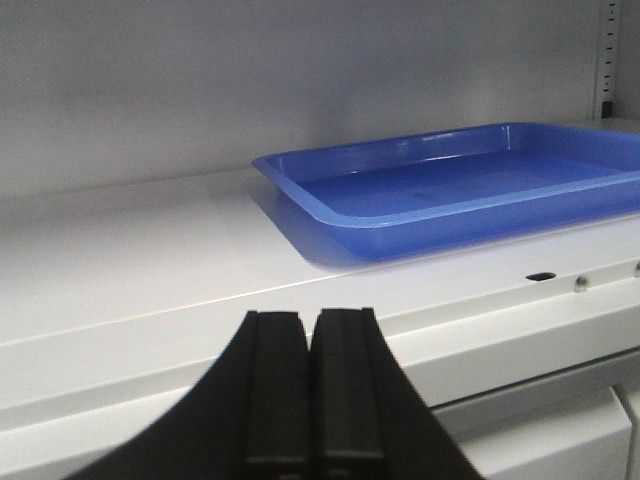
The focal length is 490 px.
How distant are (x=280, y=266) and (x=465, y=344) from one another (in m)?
0.127

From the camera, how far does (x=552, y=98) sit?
726 mm

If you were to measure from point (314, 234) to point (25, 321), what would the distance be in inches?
7.33

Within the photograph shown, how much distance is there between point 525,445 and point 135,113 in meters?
0.497

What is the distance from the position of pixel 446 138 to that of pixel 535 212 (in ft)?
0.853

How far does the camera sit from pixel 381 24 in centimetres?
62.3

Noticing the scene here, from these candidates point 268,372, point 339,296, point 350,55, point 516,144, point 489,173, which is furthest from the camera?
point 350,55

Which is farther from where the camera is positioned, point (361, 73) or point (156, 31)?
point (361, 73)

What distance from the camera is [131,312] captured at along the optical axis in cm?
27.0

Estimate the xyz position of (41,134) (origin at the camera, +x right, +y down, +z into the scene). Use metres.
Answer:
(-0.291, -0.091, 0.542)

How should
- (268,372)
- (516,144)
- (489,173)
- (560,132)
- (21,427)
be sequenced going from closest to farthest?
(268,372) < (21,427) < (489,173) < (560,132) < (516,144)

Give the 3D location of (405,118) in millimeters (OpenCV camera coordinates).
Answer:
(131, -134, 667)

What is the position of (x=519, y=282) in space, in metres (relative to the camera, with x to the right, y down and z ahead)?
(0.110, 0.034, 0.259)

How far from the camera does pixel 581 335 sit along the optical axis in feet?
0.774

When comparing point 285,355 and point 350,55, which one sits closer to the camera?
point 285,355

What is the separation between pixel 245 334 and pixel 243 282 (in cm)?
19.3

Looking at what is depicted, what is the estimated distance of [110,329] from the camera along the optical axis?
0.254 meters

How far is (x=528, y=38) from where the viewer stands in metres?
0.690

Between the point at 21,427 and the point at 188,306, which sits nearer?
the point at 21,427

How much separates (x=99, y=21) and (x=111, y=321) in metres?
0.395

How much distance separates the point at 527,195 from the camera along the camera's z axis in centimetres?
29.9

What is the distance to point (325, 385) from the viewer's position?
8.4 cm

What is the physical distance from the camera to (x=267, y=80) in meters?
0.599
